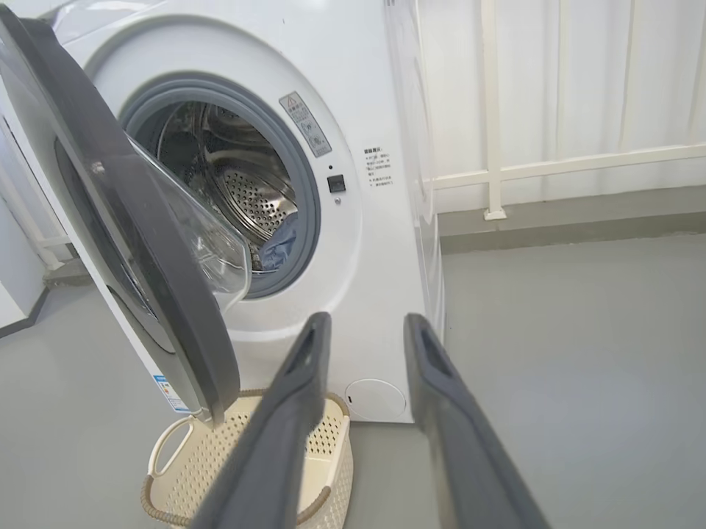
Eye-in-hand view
Relative to the camera, pixel (573, 85) sits at a depth of 104.5 centimeters.
The depth of pixel (216, 408) is 30.8 centimeters.
From the viewpoint of this photo, pixel (520, 460) is 54.2 centimeters away.
Relative to the camera, pixel (476, 88) sits at a depth of 105.1 centimeters.
Between pixel (559, 474) and pixel (615, 258), the lens is nearest to pixel (559, 474).
The Euclidean distance from pixel (520, 460) to pixel (216, 408) measures 47.0 centimeters.
Pixel (615, 258) lies at a distance from pixel (559, 474) of about 75.2 centimeters.
